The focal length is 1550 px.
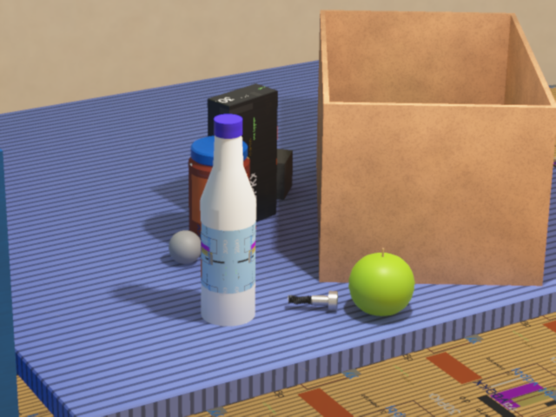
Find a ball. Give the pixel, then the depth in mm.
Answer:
(185, 247), 1829 mm

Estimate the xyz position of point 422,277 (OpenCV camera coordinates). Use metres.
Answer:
(0.168, 0.080, 1.808)

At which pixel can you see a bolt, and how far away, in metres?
(317, 300), 1.737 metres

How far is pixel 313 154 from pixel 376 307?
1.725 feet

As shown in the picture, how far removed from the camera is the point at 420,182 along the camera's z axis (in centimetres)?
176.1

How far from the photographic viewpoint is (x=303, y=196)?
204.9cm

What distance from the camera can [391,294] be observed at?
1.70 meters

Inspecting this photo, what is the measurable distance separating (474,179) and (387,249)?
0.13 meters

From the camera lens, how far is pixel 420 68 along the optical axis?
2099 mm

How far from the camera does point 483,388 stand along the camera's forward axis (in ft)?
9.60

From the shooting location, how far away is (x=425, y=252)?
1795mm

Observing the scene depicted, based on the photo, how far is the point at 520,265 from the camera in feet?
5.91

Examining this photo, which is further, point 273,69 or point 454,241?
point 273,69

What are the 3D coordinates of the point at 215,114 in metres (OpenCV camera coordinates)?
(-0.076, -0.115, 1.892)

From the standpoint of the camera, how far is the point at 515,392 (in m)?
2.92

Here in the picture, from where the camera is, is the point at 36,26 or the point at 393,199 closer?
the point at 393,199

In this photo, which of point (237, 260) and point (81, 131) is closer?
point (237, 260)

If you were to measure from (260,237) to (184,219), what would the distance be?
0.11 m

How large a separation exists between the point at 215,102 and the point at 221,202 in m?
0.27
